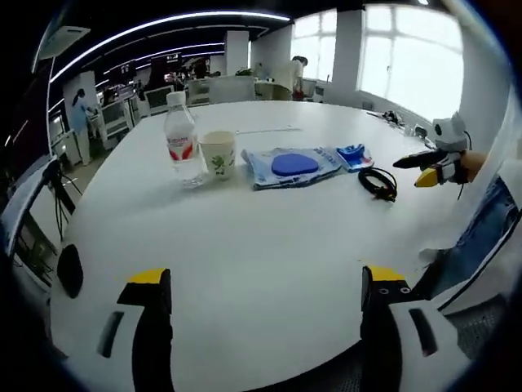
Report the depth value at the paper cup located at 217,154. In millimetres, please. 289 mm.
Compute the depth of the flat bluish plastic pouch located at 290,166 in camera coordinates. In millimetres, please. 356 mm.
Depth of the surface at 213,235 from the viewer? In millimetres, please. 230 mm.
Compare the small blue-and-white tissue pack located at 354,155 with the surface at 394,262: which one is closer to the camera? The surface at 394,262.
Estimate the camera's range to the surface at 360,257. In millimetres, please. 207 mm.
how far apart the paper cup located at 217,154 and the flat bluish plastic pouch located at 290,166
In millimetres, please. 150 mm.
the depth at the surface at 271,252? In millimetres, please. 216 mm.
